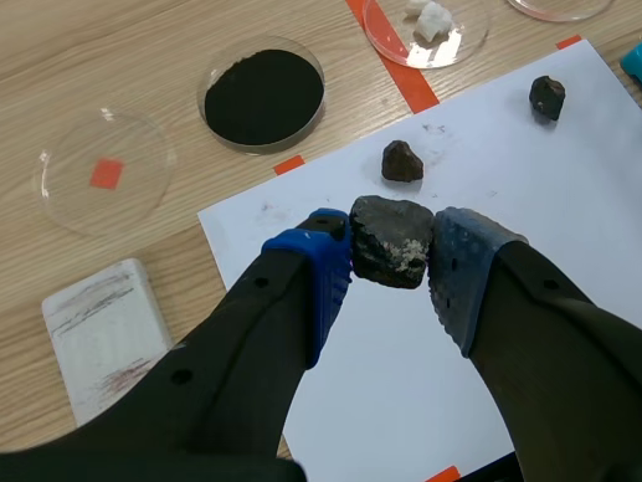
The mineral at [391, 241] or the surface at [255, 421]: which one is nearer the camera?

surface at [255, 421]

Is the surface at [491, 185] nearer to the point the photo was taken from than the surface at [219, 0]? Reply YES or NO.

YES

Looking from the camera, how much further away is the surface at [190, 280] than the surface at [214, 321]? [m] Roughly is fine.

0.22

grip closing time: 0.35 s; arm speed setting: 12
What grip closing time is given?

The grip closing time is 0.35 s.

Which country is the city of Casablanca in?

Morocco

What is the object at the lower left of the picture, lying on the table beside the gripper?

It is a white rectangular tile with dark and reddish streaks on it.

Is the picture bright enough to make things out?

Yes, the scene is evenly lit and the objects are easy to see.

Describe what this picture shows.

A gripper holds a dark rock above a sheet of white paper on a wooden table, with other rocks, round clear dishes and a streaked white tile around it.

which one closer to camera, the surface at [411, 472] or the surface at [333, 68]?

surface at [411, 472]

